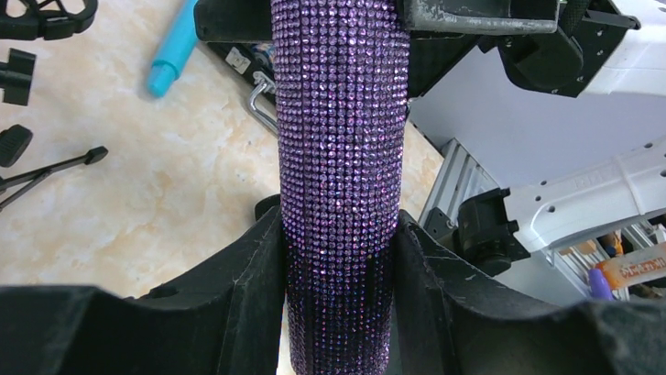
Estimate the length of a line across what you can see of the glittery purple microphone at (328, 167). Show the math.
True span ≈ 3.4 cm
Endpoints: (280, 169), (400, 165)
Span in the image = √((400 − 280)² + (169 − 165)²) = 120 px
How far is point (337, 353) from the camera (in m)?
0.121
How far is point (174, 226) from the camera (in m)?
0.375
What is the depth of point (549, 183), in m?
0.436
